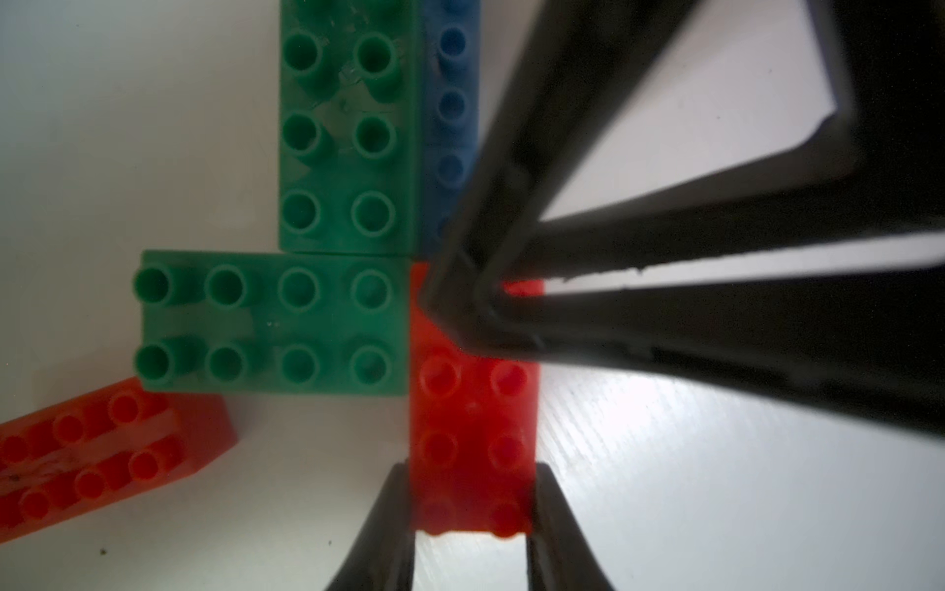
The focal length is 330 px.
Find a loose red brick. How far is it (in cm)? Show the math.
Pixel: (102, 455)
Opposite edges: (84, 394), (122, 500)
Size in pixels = sqrt((122 - 84)**2 + (500 - 394)**2) = 113 px
Actual size ~ 3.1 cm
Depth = focal length * actual size / size in pixels = 330 * 3.1 / 113 = 9.1 cm
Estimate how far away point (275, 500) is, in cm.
11.7
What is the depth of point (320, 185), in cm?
8.4
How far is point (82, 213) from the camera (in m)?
0.111
